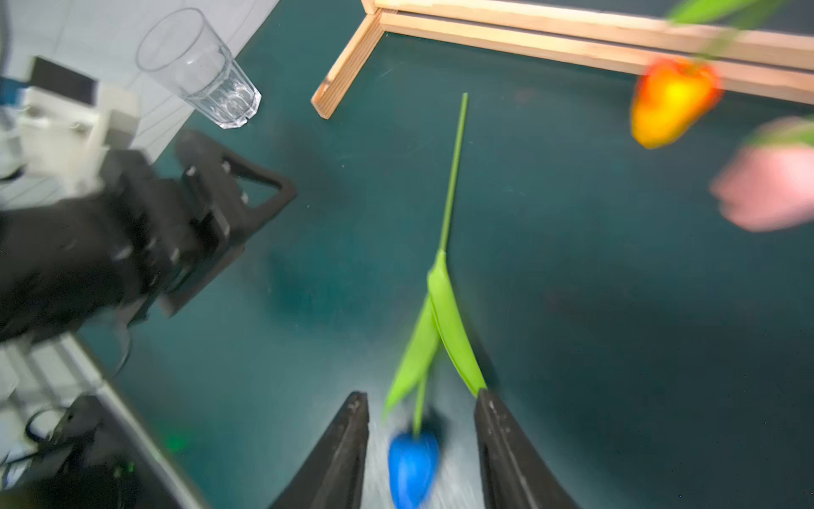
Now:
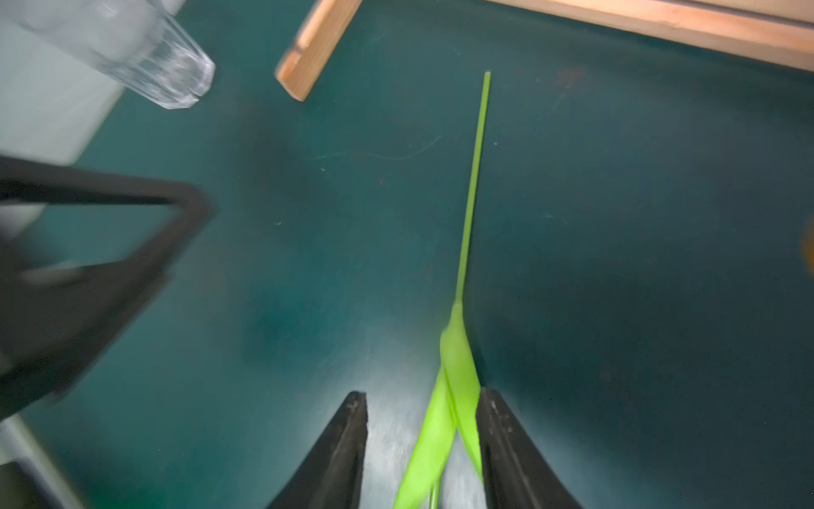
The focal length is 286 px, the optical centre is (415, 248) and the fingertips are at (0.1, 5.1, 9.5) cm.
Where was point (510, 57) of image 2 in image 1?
[482, 83]
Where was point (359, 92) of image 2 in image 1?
[371, 111]
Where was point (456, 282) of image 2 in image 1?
[441, 237]
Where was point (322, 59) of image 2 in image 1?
[344, 88]
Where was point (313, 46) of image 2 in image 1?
[338, 79]
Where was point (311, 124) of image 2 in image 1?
[334, 135]
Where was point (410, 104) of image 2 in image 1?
[408, 118]
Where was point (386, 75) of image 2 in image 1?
[391, 98]
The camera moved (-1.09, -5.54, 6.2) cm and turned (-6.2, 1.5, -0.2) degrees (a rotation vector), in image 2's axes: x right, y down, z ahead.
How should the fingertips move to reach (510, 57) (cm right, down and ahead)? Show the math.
In image 1: (482, 83)
Lens distortion: small
With the camera's turn undone = (482, 83) rotated by (6.2, -1.5, 0.2) degrees = (479, 40)
Parallax in x = 479 - 510 = -31 px
Pixels from centre = 479 - 415 = 64 px
Depth = (focal length * move right - pixels from centre * move ahead) / parallax = (286 * (-1.09) - 64 * 6.2) / (-31) = (-311.74 - 396.8) / (-31) = -708.54 / (-31) = 22.9 cm
Right of the camera: about 7.6 cm
Down from the camera: about -14.3 cm
Offset = (right, down, depth) - fingertips = (7.6, -14.3, 22.9) - (0.1, 5.1, 9.5) = (7.5, -19.4, 13.4) cm
Between the fingers? no
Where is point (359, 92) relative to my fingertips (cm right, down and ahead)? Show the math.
In image 1: (371, 111)
Lens distortion: small, but non-square pixels can throw off triangulation
Depth by eye: about 24.4 cm
Right of the camera: about -4.8 cm
Down from the camera: about -12.4 cm
Offset = (right, down, depth) - fingertips = (-4.8, -12.4, 24.4) - (0.1, 5.1, 9.5) = (-4.9, -17.5, 14.9) cm
Between the fingers? no
